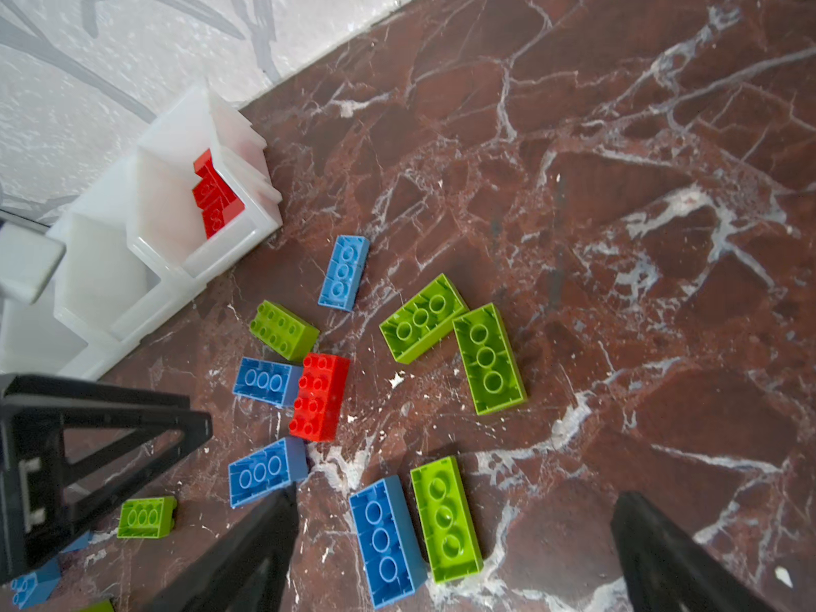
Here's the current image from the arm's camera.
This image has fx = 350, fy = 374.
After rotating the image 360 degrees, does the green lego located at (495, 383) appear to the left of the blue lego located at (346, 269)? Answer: no
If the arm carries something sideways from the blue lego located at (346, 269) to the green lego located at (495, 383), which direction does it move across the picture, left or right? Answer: right
